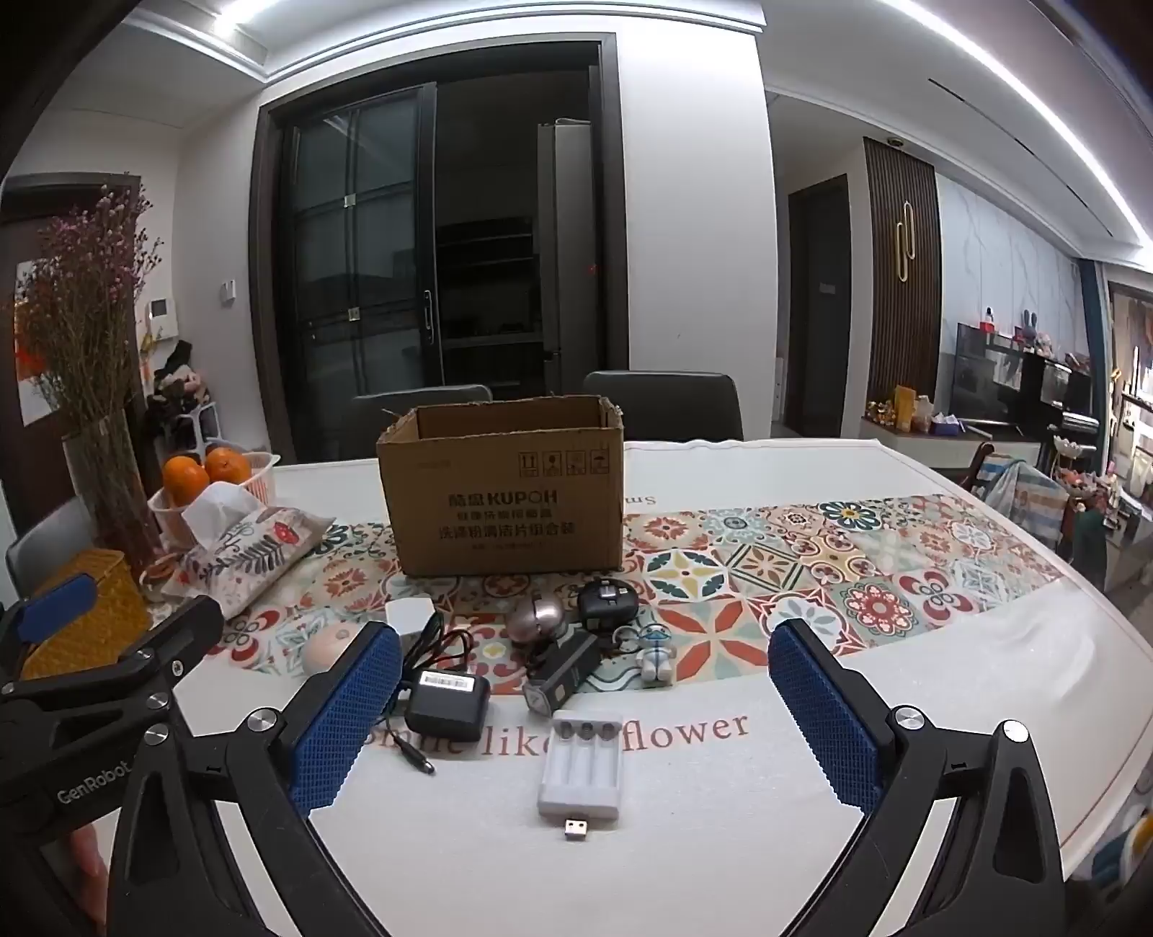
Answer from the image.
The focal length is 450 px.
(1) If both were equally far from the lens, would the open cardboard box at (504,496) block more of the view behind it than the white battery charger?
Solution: Yes.
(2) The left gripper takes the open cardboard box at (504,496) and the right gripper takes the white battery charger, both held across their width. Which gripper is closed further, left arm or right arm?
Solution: Right arm.
